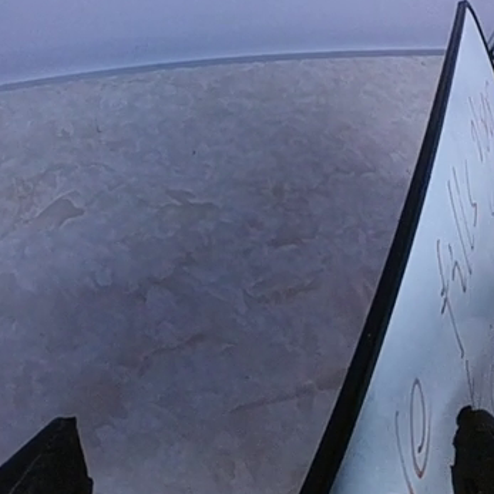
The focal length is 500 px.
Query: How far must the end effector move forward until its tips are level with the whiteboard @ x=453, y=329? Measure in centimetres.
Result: 8.7 centimetres in the pointing direction.
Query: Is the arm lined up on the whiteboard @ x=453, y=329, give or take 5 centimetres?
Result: no
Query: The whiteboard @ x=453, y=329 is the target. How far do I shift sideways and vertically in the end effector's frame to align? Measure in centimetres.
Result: It's 7.8 centimetres right and 4.8 centimetres down.
